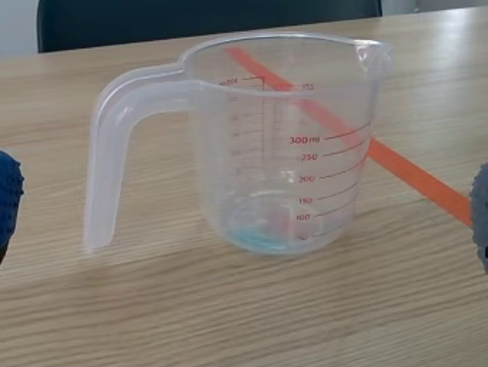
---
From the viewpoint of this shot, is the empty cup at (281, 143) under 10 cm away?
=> no
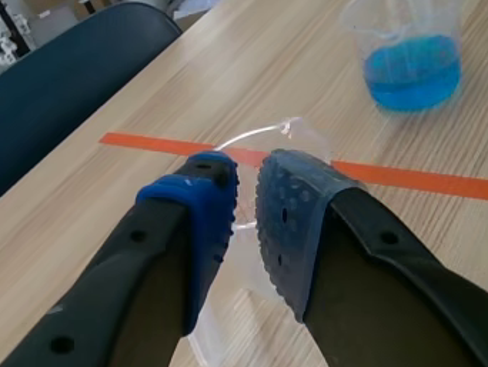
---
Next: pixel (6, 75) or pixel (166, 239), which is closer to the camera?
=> pixel (166, 239)
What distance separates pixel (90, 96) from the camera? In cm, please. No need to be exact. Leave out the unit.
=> 77
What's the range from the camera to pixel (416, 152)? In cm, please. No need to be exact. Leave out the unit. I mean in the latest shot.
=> 45
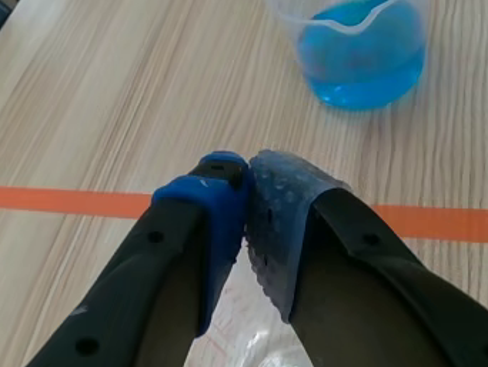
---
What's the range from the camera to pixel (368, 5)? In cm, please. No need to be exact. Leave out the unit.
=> 37
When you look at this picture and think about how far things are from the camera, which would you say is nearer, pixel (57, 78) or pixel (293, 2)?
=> pixel (293, 2)
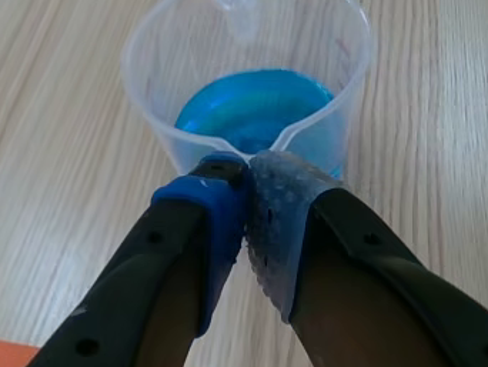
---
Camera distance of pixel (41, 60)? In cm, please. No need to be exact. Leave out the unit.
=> 36
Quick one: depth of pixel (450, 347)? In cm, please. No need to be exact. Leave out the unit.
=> 7
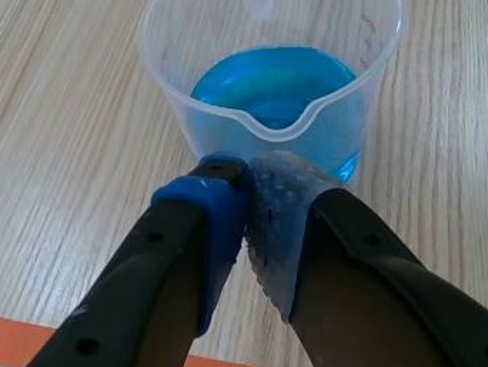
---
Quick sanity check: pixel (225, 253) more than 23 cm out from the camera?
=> no
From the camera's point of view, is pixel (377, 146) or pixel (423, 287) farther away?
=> pixel (377, 146)
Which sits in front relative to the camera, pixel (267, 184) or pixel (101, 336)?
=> pixel (101, 336)
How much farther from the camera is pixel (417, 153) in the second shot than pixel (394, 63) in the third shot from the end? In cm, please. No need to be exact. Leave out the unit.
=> 12
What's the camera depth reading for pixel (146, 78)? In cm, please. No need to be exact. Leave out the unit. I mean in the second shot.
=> 74
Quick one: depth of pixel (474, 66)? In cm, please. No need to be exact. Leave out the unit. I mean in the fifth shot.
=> 29
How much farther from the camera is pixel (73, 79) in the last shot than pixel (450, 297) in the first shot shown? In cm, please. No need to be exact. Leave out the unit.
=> 7
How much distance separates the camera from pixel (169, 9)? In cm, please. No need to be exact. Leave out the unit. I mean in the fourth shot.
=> 23
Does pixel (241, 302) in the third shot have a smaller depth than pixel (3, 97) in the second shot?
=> yes
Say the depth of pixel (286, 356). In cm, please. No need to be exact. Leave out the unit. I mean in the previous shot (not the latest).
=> 23
